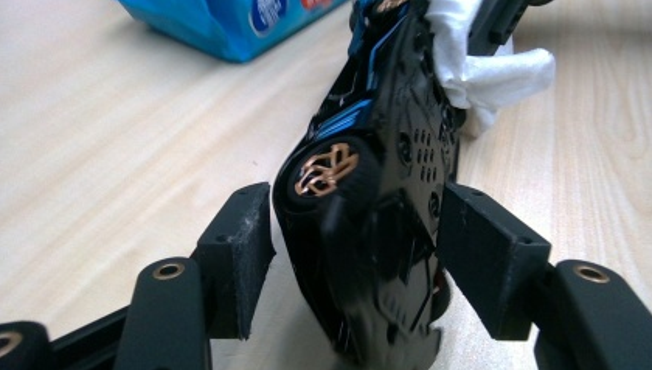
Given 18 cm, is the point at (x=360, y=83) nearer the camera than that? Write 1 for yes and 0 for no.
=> 1
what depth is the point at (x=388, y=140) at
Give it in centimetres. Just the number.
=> 7.8
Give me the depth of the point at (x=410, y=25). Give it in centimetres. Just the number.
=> 10.1
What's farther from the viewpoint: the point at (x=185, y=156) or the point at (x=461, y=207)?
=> point at (x=185, y=156)
